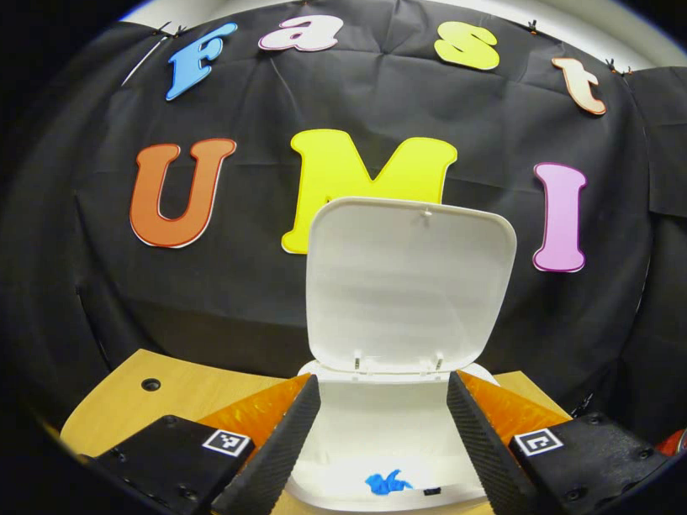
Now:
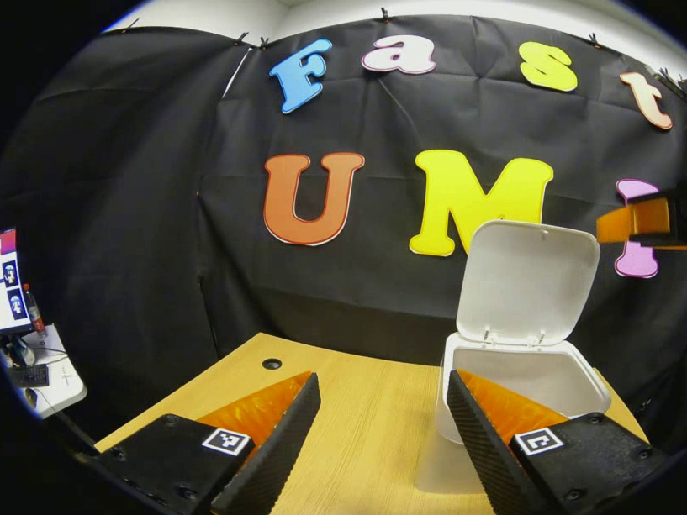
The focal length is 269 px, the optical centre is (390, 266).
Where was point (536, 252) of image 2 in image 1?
[416, 241]
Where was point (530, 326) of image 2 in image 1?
[420, 347]
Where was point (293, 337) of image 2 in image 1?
[173, 353]
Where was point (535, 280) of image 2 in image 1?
[418, 283]
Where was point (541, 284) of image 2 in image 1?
[428, 289]
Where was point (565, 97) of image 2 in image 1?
[482, 75]
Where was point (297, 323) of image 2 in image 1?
[172, 339]
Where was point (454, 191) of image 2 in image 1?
[333, 177]
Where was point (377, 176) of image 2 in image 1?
[249, 164]
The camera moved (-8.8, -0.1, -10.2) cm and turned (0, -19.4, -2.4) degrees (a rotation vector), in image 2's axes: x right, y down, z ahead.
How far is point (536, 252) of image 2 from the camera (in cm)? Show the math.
Match in image 1: (416, 241)
Lens distortion: too large to triangulate
Depth ≈ 29.7 cm
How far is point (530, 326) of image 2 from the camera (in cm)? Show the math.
Match in image 1: (420, 347)
Lens distortion: too large to triangulate
Depth ≈ 33.6 cm
